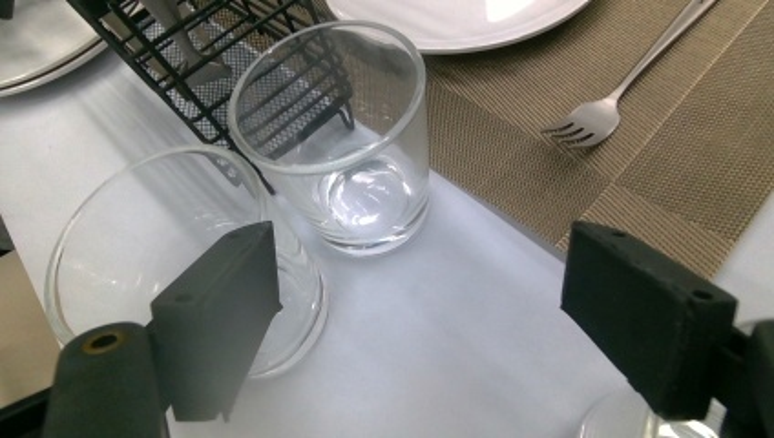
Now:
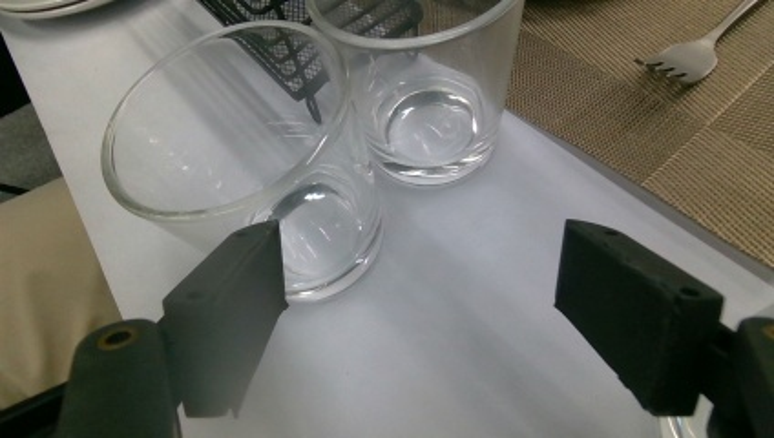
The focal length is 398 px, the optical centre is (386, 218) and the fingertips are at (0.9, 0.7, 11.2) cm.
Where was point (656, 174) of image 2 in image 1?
[569, 233]
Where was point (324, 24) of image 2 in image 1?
[242, 147]
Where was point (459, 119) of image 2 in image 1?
[392, 190]
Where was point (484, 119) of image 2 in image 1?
[416, 190]
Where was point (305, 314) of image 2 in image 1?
[262, 389]
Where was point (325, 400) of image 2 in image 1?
out of view
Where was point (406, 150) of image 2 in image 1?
[347, 223]
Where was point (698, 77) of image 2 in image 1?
[604, 136]
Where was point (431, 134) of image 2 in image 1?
[370, 201]
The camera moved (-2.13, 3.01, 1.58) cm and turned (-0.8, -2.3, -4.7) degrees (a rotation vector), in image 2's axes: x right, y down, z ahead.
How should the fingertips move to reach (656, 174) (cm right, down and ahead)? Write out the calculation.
Match in image 1: (569, 233)
Lens distortion: small
Corrected for the turn = (569, 233) rotated by (0.8, 2.3, 4.7) degrees = (587, 244)
Parallax in y = 244 - 174 = 70 px
Pixels from centre = 244 - 218 = 26 px
Depth = (focal length · move down - pixels from centre · move ahead) / parallax = (398 · 3.01 - 26 · 1.58) / 70 = (1197.98 - 41.08) / 70 = 1156.9 / 70 = 16.5 cm
Right of the camera ≈ 11.3 cm
Down from the camera ≈ -1.9 cm
From the fingertips = (right, down, depth) - fingertips = (11.3, -1.9, 16.5) - (0.9, 0.7, 11.2) = (10.4, -2.6, 5.3) cm
Between the fingers? no
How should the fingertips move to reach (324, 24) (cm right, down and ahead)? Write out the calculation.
Match in image 1: (242, 147)
Lens distortion: small
Corrected for the turn = (242, 147) rotated by (0.8, 2.3, 4.7) degrees = (266, 131)
Parallax in y = 131 - 24 = 107 px
Pixels from centre = 131 - 218 = -87 px
Depth = (focal length · move down - pixels from centre · move ahead) / parallax = (398 · 3.01 - (-87) · 1.58) / 107 = (1197.98 - (-137.46)) / 107 = 1335.44 / 107 = 12.5 cm
Right of the camera = (x - centre x) · depth / focal length = (324 - 386) · 12.5 / 398 = -1.9 cm
Down from the camera = (y - centre y) · depth / focal length = (24 - 218) · 12.5 / 398 = -6.1 cm
From the fingertips = (right, down, depth) - fingertips = (-1.9, -6.1, 12.5) - (0.9, 0.7, 11.2) = (-2.8, -6.8, 1.3) cm
Between the fingers? no
